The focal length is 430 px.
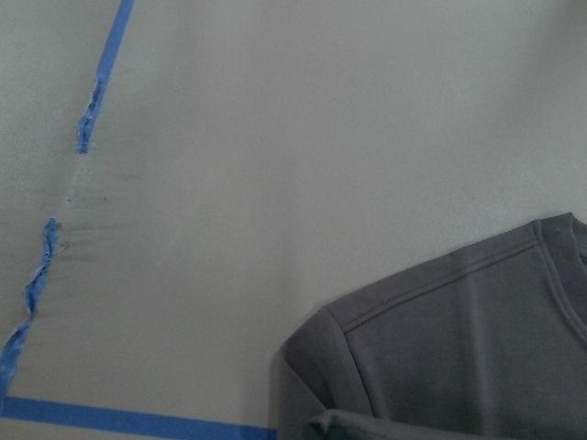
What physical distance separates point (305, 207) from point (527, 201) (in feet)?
0.444

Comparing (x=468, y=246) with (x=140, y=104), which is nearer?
(x=468, y=246)

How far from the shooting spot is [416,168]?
0.873ft

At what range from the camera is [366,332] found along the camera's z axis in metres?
0.229

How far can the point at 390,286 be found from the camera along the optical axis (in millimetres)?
238

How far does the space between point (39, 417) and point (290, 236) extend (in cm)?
15.8

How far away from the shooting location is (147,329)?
228 mm

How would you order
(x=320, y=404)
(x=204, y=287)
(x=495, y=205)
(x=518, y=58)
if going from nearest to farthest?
(x=320, y=404) → (x=204, y=287) → (x=495, y=205) → (x=518, y=58)

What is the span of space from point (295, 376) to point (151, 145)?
164mm

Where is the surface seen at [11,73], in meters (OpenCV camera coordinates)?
(-0.190, -0.100, 0.285)

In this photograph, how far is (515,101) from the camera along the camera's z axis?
286 millimetres

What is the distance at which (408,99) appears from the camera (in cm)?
28.5

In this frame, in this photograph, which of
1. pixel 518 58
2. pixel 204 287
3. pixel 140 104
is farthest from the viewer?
pixel 518 58

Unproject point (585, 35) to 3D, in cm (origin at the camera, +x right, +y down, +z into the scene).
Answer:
(21.2, -13.7, 30.8)

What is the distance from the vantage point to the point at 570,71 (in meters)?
0.296

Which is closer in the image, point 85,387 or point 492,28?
point 85,387

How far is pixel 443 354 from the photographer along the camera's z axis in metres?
0.225

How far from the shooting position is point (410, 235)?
0.250 m

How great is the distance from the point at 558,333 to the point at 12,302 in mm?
296

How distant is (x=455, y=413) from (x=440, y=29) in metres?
0.254

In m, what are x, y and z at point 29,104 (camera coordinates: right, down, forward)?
(-0.172, -0.077, 0.277)

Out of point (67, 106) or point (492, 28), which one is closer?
point (67, 106)

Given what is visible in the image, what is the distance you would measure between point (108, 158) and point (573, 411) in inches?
11.57
